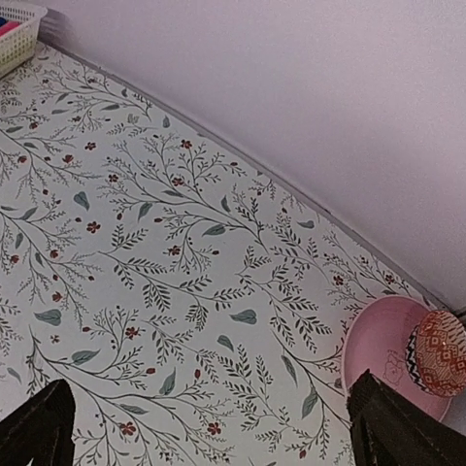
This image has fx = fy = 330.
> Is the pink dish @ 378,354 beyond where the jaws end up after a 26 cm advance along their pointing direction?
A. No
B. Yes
A.
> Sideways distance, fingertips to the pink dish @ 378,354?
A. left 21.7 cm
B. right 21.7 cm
B.
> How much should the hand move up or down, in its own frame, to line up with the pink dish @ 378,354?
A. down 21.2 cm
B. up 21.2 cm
A.
